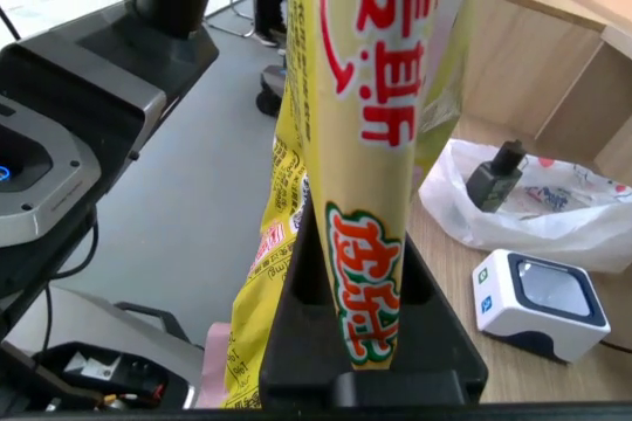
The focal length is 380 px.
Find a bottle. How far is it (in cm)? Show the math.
Position in the image: (492, 181)
Opposite edges: (474, 204), (522, 146)
Span in the image = sqrt((522 - 474)^2 + (204 - 146)^2) = 75 px
Actual span: about 9.6 cm
Distance = focal length * actual span / span in the image = 380 * 9.6 / 75 = 48.6 cm
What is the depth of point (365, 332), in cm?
6.4
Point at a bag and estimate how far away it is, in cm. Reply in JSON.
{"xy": [572, 218], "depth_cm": 52.2}
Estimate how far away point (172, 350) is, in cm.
97.2
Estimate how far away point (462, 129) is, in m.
0.867
